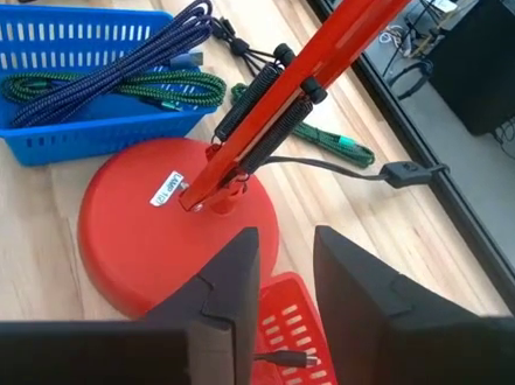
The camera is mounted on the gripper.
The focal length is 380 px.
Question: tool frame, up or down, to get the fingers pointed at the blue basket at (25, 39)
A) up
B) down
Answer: A

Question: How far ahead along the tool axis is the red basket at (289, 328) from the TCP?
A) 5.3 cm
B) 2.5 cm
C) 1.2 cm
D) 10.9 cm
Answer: D

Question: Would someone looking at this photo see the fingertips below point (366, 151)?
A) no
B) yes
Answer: B

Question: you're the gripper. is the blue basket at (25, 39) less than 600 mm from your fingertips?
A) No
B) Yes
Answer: B

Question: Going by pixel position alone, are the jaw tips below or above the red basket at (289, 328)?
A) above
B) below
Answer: A

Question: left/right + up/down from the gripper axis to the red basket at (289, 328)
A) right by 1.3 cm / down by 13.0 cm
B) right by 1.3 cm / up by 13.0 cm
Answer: A

